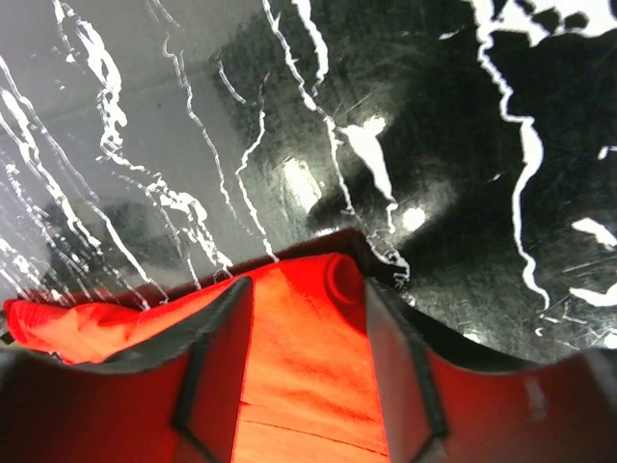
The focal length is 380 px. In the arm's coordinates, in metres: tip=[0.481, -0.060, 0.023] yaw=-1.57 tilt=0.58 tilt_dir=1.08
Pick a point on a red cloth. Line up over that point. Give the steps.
Red cloth: pixel (309, 402)
Where the gripper would land: (310, 281)
Gap right in the image ~ -0.007 m
Gap up in the image ~ -0.104 m
Image right, in the arm's axes = (cos(yaw), sin(yaw)) = (cos(-1.57), sin(-1.57)) = (0.001, -1.000)
Image up, in the arm's axes = (-sin(yaw), cos(yaw)) = (1.000, 0.001)
Move = gap right * image right + gap up * image up = -0.007 * (0.001, -1.000) + (-0.104) * (1.000, 0.001) = (-0.104, 0.007) m
Target = tip + move = (0.481, -0.060) + (-0.104, 0.007) = (0.377, -0.053) m
Distance to move = sqrt((-0.104)**2 + 0.007**2) = 0.104 m
Already lined up (within 0.02 m)? 0.104 >= 0.02, so no
